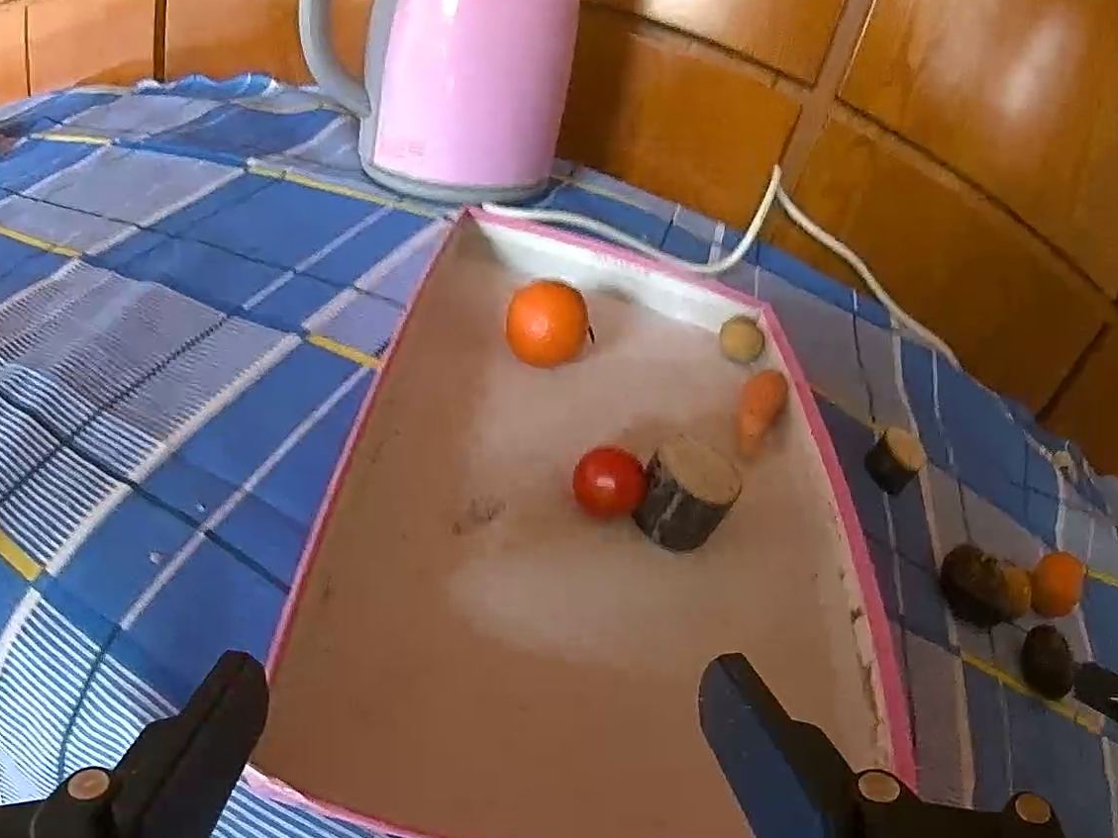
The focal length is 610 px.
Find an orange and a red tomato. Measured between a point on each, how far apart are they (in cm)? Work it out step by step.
Orange: at (549, 323), depth ≈ 24.5 cm
Red tomato: at (610, 479), depth ≈ 20.1 cm
Gap across the image ≈ 6.7 cm
Depth gap = 24.5 - 20.1 = 4.4 cm
Total distance = √(gap across the image² + depth gap²) = √(6.7² + 4.4²) = 8.0 cm
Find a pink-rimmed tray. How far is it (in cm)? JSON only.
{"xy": [488, 662], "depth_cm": 17.1}
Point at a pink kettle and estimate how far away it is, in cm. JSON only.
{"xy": [456, 104], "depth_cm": 33.3}
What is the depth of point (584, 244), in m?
0.315
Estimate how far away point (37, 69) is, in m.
0.619
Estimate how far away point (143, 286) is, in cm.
27.1
